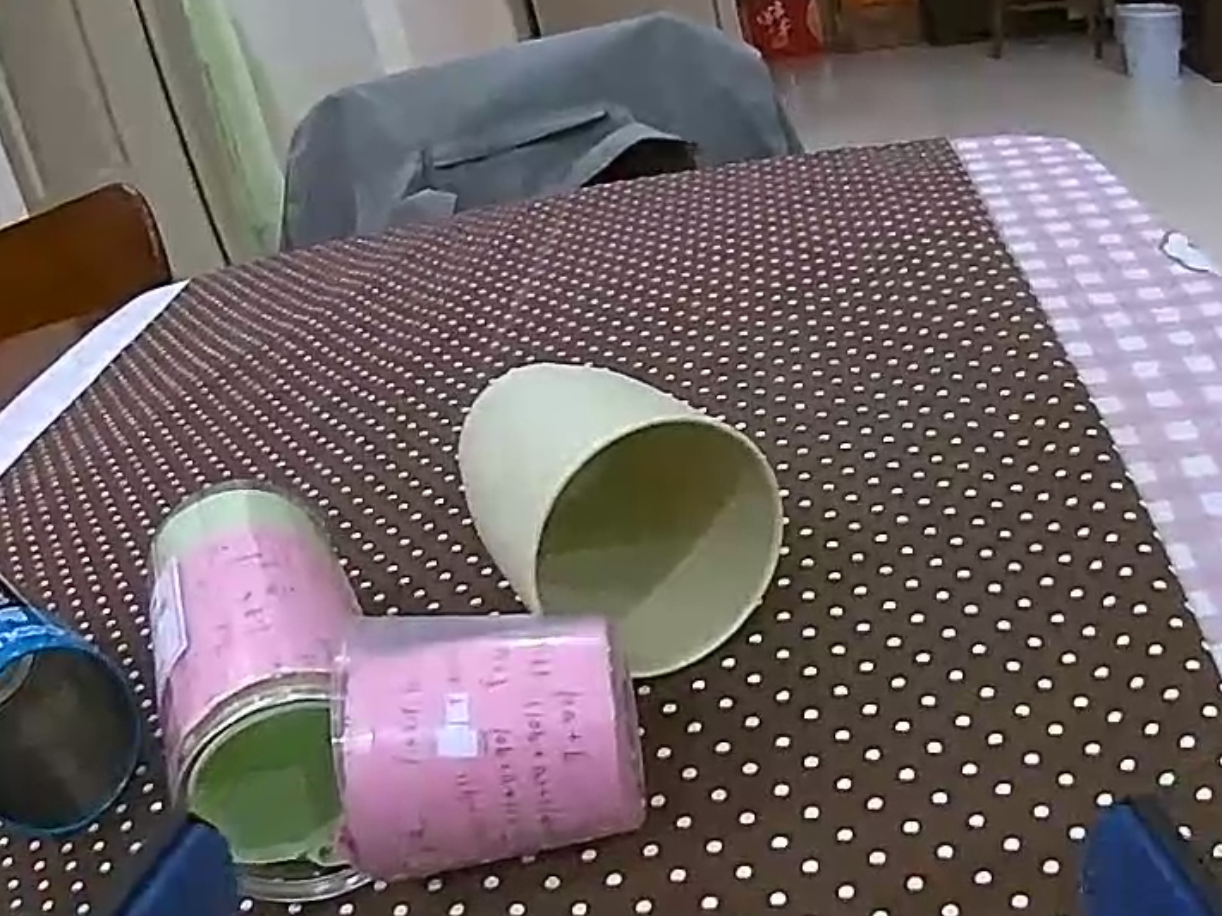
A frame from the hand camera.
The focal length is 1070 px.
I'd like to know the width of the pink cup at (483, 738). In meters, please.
~0.069 m
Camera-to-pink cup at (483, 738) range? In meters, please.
~0.234 m
